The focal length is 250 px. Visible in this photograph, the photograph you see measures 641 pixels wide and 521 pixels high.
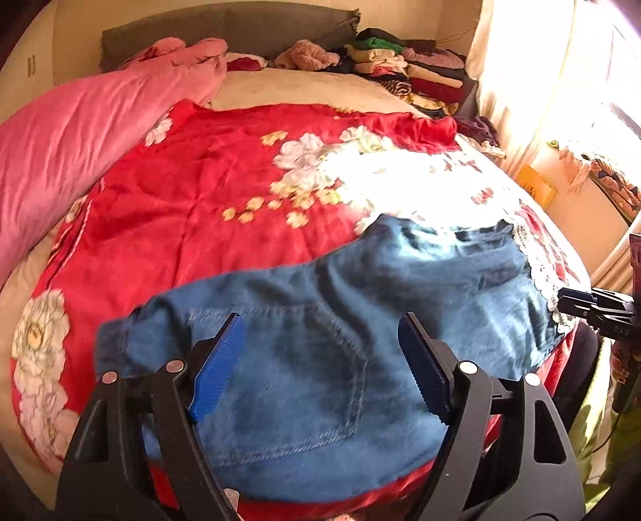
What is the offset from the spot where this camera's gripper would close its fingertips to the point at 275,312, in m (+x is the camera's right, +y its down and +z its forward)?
(-0.031, 0.005, 0.039)

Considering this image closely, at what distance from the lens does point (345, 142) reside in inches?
16.42

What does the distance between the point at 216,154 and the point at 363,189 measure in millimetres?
213

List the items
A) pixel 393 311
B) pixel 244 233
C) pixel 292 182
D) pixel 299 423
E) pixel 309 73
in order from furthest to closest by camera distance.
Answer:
1. pixel 309 73
2. pixel 292 182
3. pixel 244 233
4. pixel 393 311
5. pixel 299 423

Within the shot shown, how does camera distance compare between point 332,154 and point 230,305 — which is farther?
point 332,154

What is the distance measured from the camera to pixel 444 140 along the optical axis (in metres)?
0.56

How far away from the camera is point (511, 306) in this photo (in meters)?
0.23

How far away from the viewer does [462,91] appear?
140.0 cm

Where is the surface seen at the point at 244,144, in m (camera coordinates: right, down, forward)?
(-0.113, -0.170, 0.336)

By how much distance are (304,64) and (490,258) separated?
1.69 metres

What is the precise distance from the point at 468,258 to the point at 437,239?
42 millimetres

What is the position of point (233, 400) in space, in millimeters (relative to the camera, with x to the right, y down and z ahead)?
(-52, 87, 125)

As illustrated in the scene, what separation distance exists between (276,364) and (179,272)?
5.01 inches

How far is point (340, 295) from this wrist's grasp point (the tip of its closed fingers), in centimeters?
5.9

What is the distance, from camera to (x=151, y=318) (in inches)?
4.92

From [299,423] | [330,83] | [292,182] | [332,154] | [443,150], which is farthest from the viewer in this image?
[330,83]

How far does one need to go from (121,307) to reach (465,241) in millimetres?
380

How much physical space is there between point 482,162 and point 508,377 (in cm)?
65.5

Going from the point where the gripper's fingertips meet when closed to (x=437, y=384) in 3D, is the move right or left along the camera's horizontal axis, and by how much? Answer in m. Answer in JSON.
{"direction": "right", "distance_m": 0.039}

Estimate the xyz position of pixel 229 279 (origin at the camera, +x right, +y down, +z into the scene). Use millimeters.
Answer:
(-67, 17, 176)

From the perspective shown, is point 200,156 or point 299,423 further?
point 200,156

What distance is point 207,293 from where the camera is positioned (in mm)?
159

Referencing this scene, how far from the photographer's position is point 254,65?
1.23m

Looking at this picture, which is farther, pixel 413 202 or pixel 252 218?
pixel 413 202

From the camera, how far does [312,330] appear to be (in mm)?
170

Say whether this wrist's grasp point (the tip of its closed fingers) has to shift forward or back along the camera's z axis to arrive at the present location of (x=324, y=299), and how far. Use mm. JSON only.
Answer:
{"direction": "forward", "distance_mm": 55}

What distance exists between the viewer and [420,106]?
58.31 inches
